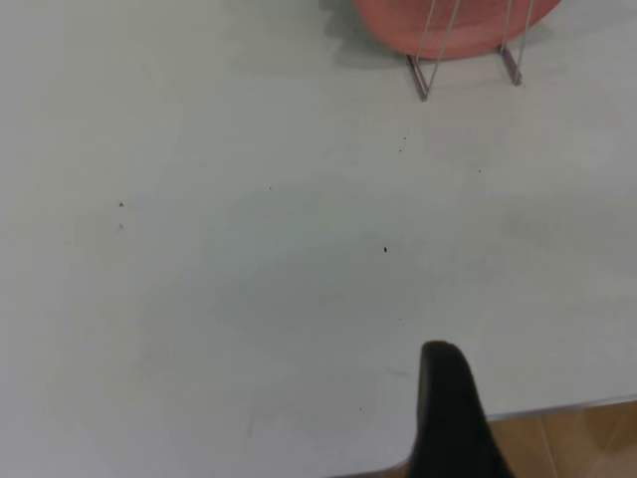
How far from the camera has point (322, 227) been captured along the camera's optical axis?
0.48 m

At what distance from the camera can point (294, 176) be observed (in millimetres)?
500

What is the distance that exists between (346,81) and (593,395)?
0.32 m

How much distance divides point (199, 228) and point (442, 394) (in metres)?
0.40

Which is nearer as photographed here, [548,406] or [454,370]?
[454,370]

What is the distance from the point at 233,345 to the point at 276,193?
5.09 inches

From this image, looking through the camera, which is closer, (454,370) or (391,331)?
(454,370)

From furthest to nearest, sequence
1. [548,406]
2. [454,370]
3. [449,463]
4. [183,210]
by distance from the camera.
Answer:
[183,210] → [548,406] → [454,370] → [449,463]

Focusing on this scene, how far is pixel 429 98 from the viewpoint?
0.53m

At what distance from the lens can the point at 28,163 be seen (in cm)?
51.6

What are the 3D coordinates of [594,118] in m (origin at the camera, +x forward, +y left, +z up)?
(0.517, -0.226, 0.108)

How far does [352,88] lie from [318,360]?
0.818 feet

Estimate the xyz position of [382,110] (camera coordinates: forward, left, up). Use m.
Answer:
(0.528, -0.049, 0.118)

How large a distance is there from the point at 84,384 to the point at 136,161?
188mm

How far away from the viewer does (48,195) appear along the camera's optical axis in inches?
19.72

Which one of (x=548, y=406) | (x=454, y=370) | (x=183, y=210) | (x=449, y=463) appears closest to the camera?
(x=449, y=463)

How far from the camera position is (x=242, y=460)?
0.40 metres

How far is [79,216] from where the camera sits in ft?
1.61

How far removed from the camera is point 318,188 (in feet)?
1.62

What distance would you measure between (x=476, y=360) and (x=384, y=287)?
0.08 meters

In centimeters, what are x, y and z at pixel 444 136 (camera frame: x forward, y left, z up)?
(51.3, -10.0, 9.2)

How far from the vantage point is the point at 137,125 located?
530 mm
